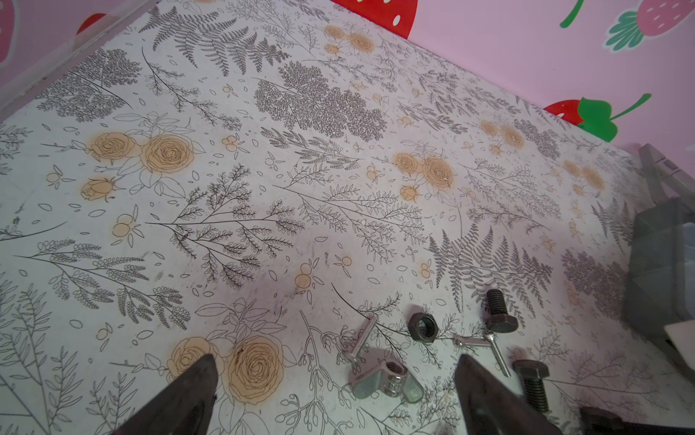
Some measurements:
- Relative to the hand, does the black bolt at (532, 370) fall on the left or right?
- From what I can see, right.
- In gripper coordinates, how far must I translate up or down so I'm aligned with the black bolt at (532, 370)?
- The gripper should go 10.3 cm down.
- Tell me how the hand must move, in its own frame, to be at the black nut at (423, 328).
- Go 7.1 cm to the right, 7.8 cm down and 8.5 cm forward.
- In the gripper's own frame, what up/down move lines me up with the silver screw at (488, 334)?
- Move the gripper 9.1 cm down.
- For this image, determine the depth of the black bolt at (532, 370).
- It's 20.1 cm away.
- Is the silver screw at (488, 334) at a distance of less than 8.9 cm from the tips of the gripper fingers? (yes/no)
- No.
